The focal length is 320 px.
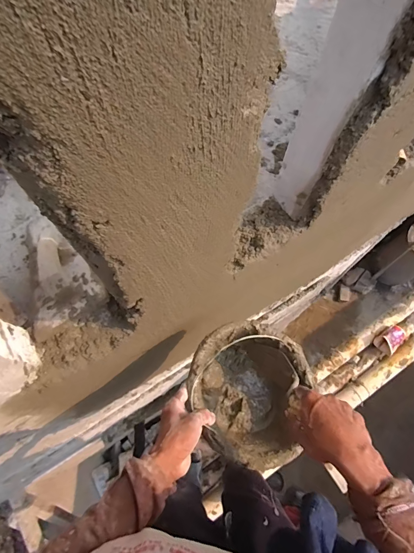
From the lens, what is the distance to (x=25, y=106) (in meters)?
0.150

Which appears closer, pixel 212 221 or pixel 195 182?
pixel 195 182

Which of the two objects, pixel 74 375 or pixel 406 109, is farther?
pixel 74 375

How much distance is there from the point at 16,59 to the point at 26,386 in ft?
1.575

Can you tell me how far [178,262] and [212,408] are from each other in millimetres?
417

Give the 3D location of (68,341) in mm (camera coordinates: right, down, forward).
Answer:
(-230, 107, 536)

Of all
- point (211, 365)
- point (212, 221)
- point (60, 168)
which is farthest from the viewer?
point (211, 365)

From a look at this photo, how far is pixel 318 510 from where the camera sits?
256mm

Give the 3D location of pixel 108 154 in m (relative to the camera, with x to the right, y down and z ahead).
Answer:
(-0.061, -0.076, 0.201)

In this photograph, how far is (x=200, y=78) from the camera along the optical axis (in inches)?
7.54

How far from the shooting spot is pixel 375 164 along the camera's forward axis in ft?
1.725

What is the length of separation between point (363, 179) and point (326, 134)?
0.169m

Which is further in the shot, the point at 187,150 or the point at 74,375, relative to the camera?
the point at 74,375

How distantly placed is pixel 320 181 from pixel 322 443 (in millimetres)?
375

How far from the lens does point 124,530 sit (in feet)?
1.365

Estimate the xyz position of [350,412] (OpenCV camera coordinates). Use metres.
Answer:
(0.209, 0.198, 0.469)

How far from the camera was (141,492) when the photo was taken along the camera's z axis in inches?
17.22

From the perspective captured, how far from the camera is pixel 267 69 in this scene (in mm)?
228

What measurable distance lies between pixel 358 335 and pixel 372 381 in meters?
0.202

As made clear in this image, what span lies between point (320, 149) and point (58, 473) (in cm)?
281.5

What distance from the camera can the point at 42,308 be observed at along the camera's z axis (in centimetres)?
55.0

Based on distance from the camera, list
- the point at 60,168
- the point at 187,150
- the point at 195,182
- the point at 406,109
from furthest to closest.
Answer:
the point at 406,109
the point at 195,182
the point at 187,150
the point at 60,168

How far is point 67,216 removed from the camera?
235 millimetres
